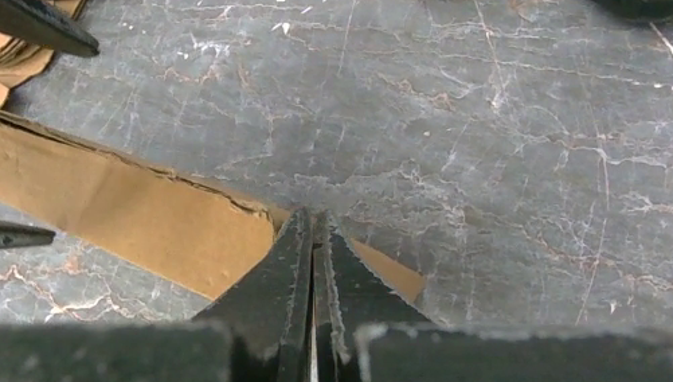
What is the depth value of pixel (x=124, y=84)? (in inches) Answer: Looks like 15.4 inches.
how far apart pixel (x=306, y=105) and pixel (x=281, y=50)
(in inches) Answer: They're about 1.8 inches apart.
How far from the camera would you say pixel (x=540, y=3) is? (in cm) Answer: 32.0 centimeters, roughly.
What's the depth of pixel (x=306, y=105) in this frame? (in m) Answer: Roughly 0.343 meters.
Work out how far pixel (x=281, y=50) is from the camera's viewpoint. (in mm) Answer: It's about 362 millimeters away.
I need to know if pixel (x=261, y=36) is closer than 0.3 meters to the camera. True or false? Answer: false
